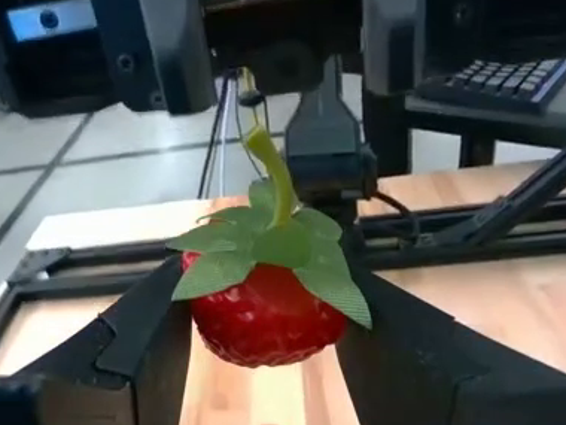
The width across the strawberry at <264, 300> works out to 2.3 cm.
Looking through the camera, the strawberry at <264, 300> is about 9.2 cm away.
